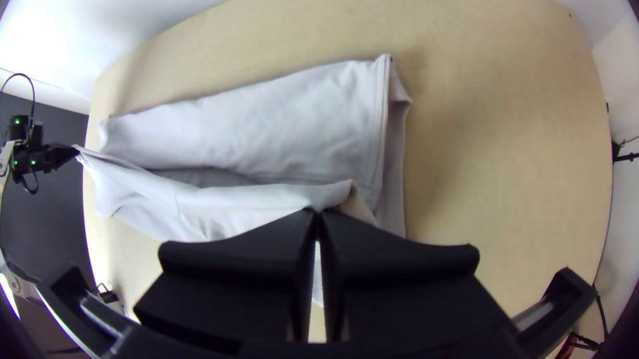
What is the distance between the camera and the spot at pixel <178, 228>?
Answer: That's 0.232 m.
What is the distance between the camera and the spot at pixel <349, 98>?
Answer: That's 0.177 m.
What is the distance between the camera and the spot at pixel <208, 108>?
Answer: That's 0.222 m.
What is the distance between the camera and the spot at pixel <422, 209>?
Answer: That's 0.175 m.
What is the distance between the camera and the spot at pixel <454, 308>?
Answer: That's 0.029 m.
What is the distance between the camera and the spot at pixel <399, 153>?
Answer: That's 0.182 m.
